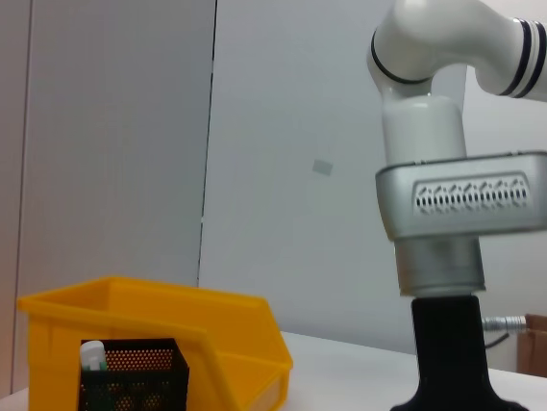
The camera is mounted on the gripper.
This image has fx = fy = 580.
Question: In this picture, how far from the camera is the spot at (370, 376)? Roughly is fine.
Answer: 74 cm.

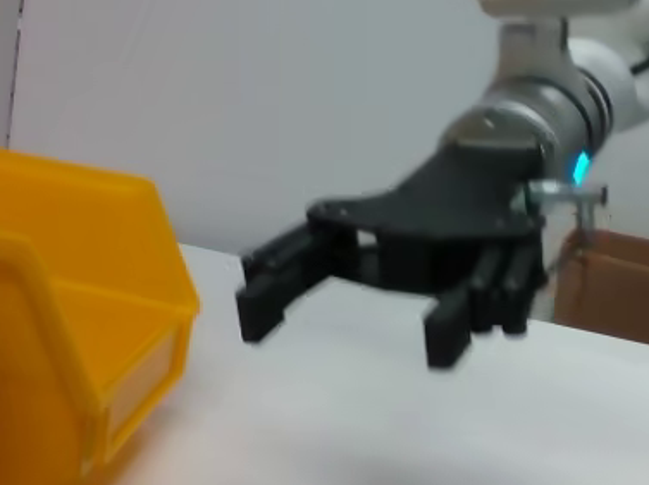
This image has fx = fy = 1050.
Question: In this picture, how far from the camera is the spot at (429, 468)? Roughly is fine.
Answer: 54 cm.

